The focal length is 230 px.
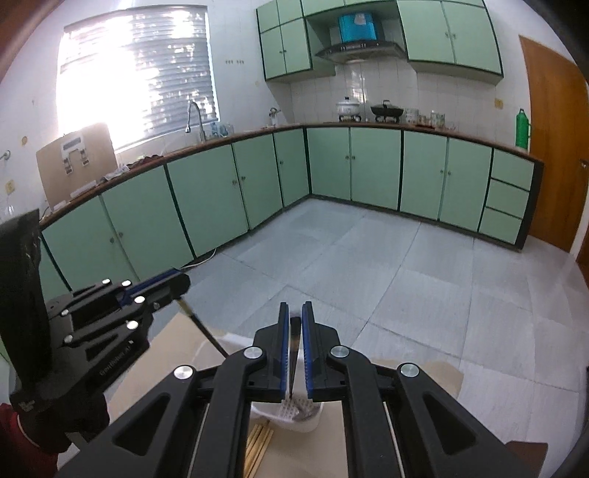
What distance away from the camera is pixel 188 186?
1.260 metres

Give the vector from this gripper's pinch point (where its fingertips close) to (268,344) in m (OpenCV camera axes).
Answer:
(-0.012, 0.002, -0.041)

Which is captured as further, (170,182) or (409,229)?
(409,229)

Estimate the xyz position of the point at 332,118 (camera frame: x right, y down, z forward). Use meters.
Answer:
(0.425, -1.480, 2.202)

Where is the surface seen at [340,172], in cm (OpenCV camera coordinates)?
(41.8, -71.6, 195.5)

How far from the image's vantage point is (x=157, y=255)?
123.2 centimetres

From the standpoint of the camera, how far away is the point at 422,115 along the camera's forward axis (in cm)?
137.0

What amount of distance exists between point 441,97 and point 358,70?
2.921 ft

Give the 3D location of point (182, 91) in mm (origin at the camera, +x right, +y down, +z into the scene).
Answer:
(-956, -1345, 1384)

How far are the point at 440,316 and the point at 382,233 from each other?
819 millimetres

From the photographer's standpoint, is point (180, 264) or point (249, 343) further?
point (180, 264)

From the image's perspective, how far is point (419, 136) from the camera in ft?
4.366

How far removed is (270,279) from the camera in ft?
4.254

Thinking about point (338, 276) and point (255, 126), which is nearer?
point (338, 276)

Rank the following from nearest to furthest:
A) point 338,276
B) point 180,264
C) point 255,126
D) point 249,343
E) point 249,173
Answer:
point 249,343
point 338,276
point 180,264
point 249,173
point 255,126

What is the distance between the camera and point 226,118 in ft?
5.959

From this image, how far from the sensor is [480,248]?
1.273 meters

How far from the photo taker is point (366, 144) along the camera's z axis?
165.0cm

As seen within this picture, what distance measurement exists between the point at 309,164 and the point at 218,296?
1.555m

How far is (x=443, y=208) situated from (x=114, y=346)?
6.326ft

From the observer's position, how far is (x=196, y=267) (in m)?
1.479

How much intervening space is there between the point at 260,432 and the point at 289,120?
287.1 centimetres

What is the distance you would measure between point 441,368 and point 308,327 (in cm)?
34.6

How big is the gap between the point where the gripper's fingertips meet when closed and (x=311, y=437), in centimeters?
23.1

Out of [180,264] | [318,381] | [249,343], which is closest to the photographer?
[318,381]

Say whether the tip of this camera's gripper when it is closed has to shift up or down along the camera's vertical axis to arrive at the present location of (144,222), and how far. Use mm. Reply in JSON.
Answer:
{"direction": "up", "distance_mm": 202}

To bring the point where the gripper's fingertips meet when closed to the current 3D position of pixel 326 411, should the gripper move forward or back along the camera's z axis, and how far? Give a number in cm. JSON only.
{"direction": "forward", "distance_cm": 12.5}
